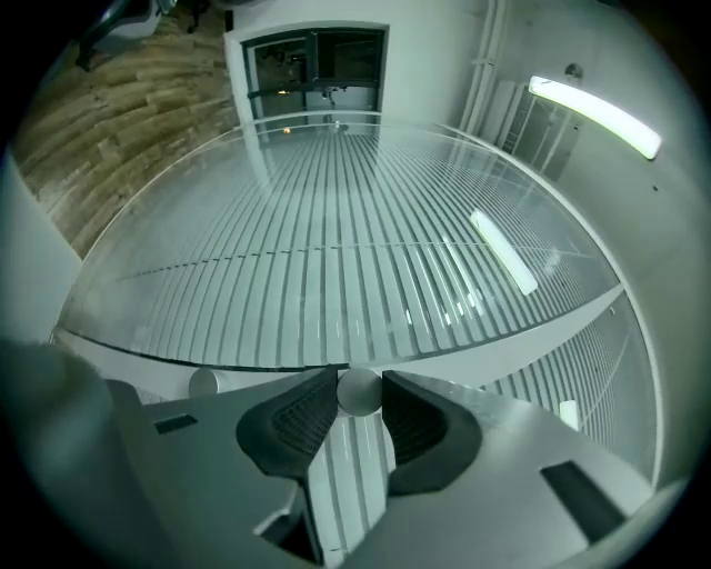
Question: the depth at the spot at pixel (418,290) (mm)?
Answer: 189 mm

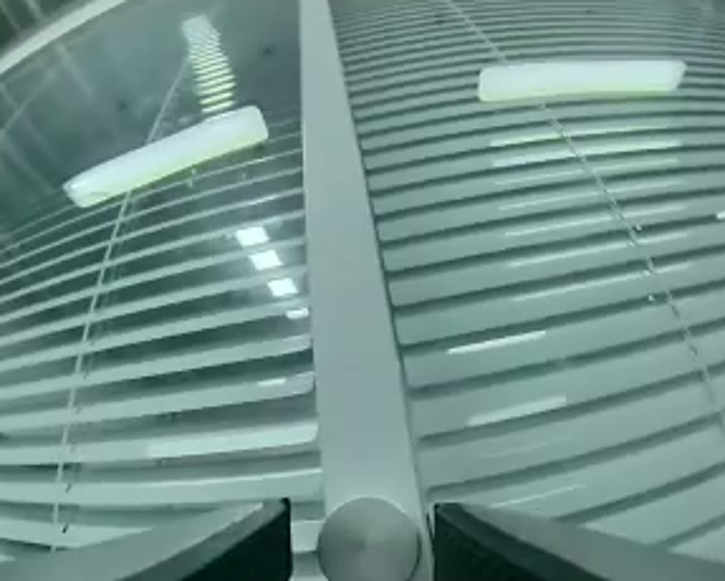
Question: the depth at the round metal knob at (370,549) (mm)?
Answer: 96 mm

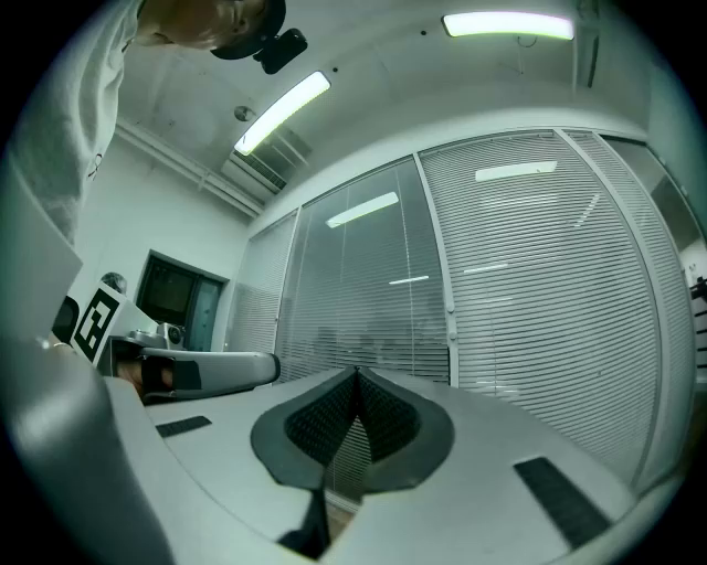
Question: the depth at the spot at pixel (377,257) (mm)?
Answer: 926 mm

